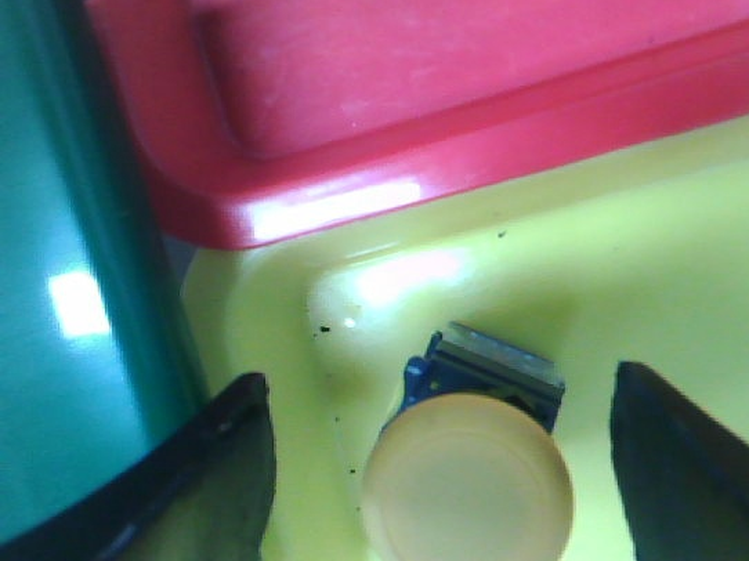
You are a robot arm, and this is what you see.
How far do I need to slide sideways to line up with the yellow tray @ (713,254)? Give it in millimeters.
73 to the right
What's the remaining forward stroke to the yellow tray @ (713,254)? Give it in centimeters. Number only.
7.9
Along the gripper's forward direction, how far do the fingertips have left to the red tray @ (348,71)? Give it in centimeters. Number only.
10.0
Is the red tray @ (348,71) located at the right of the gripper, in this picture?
no
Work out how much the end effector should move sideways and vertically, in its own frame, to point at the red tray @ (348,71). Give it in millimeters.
29 to the left / 47 up
